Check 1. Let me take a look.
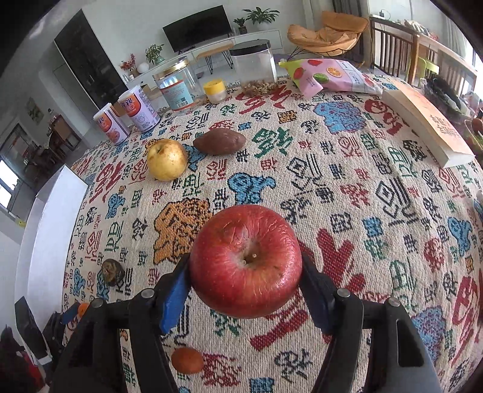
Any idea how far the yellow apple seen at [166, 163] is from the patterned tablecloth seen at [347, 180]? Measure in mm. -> 236 millimetres
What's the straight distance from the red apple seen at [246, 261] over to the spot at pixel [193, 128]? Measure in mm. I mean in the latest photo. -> 321 millimetres
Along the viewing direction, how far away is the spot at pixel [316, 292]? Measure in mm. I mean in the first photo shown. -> 72 millimetres
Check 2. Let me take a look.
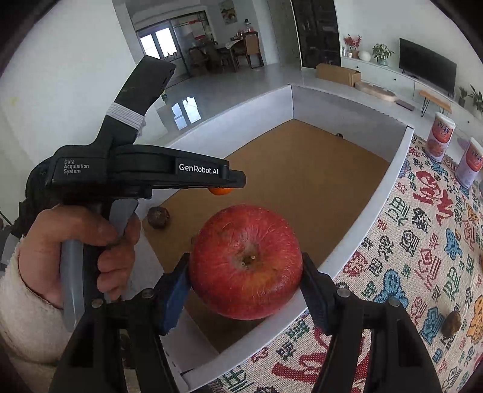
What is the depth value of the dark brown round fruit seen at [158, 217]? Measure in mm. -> 294 millimetres
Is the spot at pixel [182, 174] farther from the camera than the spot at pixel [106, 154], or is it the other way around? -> the spot at pixel [182, 174]
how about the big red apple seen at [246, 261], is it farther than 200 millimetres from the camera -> no
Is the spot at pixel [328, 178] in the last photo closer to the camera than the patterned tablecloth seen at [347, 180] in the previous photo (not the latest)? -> no
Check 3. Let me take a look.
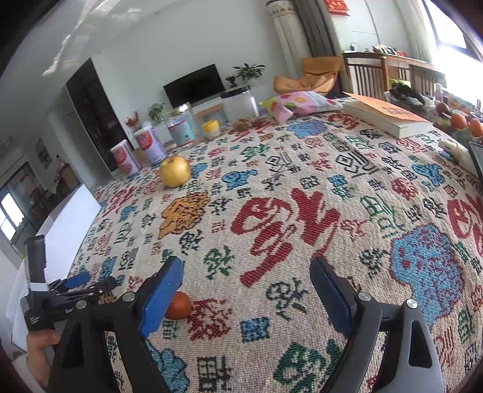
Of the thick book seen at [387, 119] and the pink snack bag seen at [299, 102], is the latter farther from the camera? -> yes
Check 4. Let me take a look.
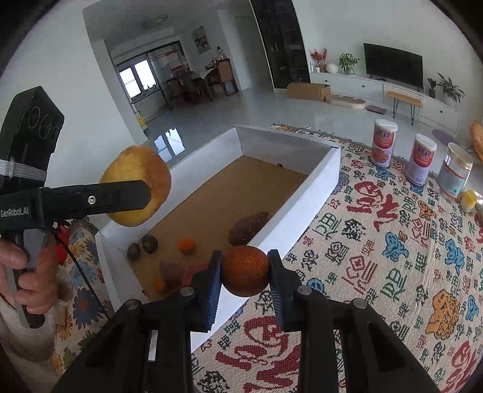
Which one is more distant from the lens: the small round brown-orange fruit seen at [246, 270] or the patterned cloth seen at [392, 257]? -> the patterned cloth
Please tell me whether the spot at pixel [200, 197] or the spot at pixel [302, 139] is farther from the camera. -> the spot at pixel [200, 197]
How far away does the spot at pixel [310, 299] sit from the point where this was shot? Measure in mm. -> 71 millimetres
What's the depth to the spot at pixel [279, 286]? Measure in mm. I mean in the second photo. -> 84 millimetres
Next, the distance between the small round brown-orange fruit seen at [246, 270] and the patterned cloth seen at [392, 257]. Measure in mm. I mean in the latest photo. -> 295 millimetres
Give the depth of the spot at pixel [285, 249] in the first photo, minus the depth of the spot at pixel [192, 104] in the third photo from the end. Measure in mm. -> -2175 millimetres
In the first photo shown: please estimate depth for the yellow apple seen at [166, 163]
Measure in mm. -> 237 millimetres
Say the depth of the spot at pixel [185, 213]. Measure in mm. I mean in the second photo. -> 307 millimetres
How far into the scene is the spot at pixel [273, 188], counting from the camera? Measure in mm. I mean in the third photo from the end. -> 303 millimetres
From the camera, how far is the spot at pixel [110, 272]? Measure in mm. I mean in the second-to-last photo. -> 227 millimetres
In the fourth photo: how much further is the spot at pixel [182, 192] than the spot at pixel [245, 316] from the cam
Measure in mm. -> 211 millimetres
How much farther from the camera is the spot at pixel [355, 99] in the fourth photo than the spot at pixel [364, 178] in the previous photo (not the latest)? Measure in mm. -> 1707 millimetres
